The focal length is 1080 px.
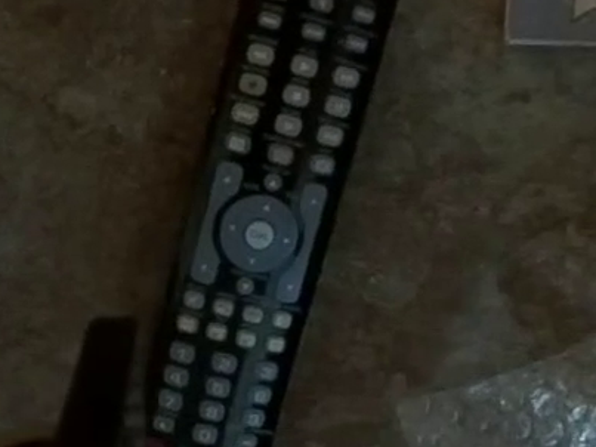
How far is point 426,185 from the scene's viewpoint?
1.266ft

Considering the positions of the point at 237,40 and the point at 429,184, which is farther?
the point at 429,184

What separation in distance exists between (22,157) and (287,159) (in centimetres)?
9.3

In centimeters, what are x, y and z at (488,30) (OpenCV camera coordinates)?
(6.5, -6.7, 37.7)

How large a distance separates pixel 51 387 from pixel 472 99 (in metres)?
0.181

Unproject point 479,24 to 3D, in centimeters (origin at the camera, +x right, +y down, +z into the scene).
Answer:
(6.2, -6.9, 37.7)

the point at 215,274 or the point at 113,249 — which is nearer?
the point at 215,274

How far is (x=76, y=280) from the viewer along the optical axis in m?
0.378

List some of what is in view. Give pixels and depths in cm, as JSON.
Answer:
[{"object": "remote", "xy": [265, 219], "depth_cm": 35.2}]

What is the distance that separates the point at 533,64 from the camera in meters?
0.381

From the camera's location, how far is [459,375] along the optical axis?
0.402m

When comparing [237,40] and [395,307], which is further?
[395,307]

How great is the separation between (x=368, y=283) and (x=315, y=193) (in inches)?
2.07

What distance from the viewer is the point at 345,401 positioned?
0.399 metres

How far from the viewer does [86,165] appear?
14.59 inches

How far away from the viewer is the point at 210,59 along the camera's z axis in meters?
0.368

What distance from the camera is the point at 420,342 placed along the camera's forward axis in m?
0.397

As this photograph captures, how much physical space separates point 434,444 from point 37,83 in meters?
0.192
